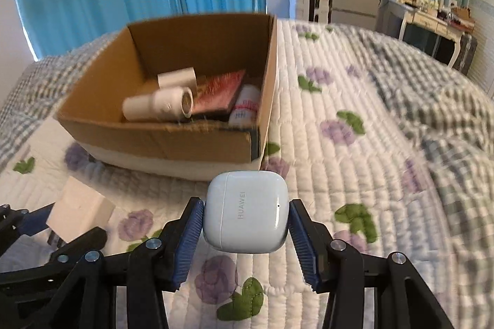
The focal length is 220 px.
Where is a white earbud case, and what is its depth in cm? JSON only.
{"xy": [246, 215], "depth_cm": 10.4}
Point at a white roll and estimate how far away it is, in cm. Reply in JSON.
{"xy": [159, 105], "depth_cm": 24.0}
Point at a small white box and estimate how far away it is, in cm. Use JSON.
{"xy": [176, 77], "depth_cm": 26.4}
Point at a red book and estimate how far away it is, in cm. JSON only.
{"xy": [220, 91], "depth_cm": 26.1}
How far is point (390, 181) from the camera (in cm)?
17.0
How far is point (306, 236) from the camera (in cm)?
8.1
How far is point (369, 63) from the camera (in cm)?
33.0
